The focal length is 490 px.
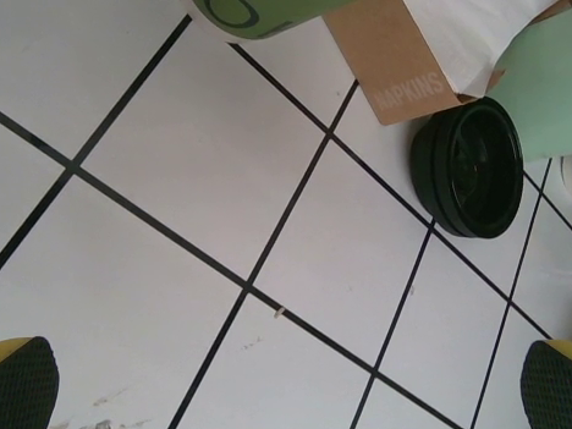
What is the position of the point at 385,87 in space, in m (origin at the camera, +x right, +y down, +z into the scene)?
(0.059, -0.075, 0.281)

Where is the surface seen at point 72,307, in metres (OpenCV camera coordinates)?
(-0.087, 0.038, 0.199)

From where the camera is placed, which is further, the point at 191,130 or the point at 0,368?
the point at 191,130

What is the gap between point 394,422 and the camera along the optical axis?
293 mm

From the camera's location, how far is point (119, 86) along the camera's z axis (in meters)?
0.213

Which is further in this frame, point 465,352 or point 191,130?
point 465,352

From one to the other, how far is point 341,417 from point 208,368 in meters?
0.088

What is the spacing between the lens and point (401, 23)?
24.7 centimetres

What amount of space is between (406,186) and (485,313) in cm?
11.6

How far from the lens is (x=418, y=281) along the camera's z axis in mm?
312

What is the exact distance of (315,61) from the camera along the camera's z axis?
0.276 m

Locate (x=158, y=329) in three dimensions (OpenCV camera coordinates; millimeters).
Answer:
(-57, 51, 218)

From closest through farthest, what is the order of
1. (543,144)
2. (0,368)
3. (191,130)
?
(0,368) → (191,130) → (543,144)

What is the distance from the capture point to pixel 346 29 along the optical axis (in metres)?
0.273

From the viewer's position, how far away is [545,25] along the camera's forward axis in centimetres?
32.4

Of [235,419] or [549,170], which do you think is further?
[549,170]

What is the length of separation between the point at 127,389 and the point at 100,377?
13mm

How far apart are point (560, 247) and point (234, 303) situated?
0.309m

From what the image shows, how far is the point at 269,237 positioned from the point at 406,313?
11.0cm

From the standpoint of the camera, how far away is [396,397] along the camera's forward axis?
0.295 meters

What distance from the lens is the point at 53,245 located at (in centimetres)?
19.6

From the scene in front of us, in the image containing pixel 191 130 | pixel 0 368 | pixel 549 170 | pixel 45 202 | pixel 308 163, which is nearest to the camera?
pixel 0 368

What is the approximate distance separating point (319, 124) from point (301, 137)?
0.052 ft
